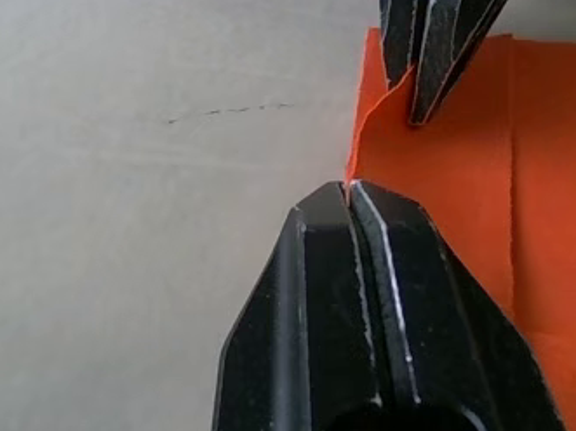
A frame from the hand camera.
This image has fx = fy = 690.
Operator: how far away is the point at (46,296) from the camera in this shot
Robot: Close to 15 centimeters.
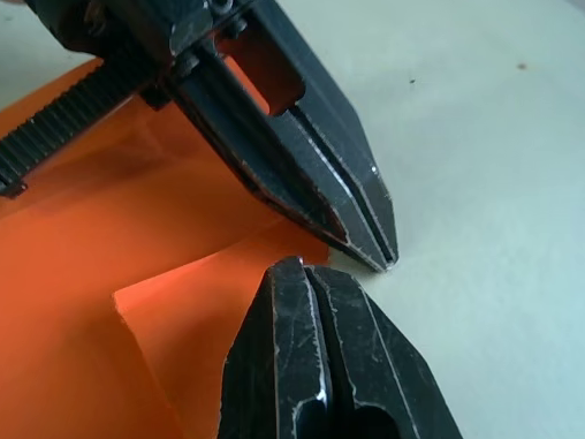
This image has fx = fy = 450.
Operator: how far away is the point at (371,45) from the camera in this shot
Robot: Close to 18 centimeters.
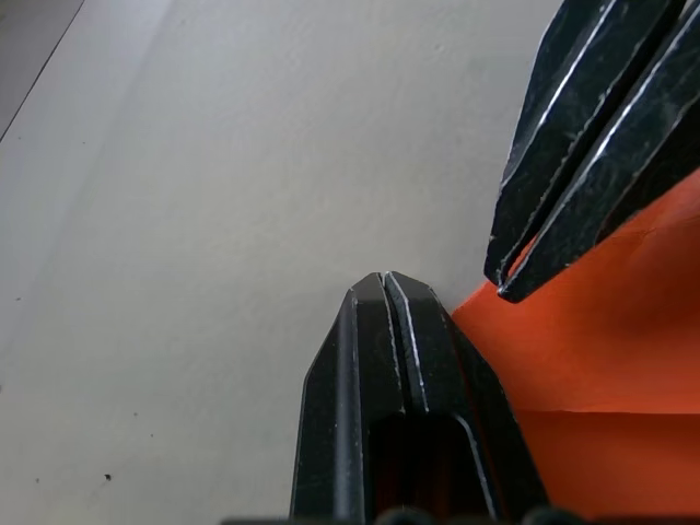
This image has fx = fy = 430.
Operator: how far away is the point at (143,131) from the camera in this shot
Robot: Close to 14 centimeters.
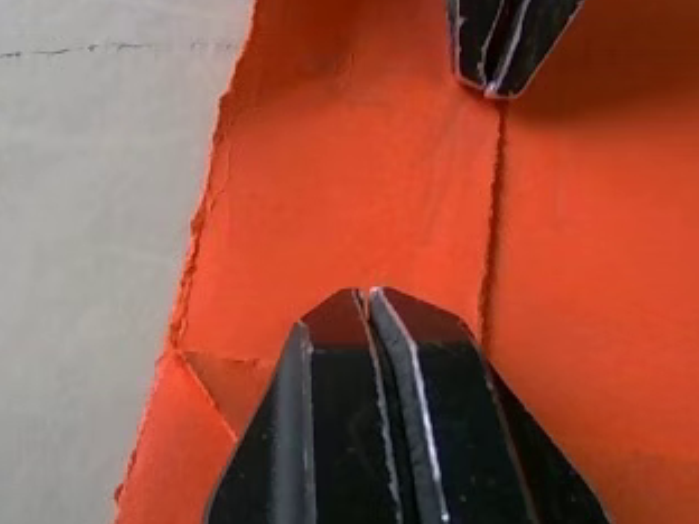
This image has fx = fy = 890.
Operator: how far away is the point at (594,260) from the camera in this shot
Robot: Close to 11 centimeters.
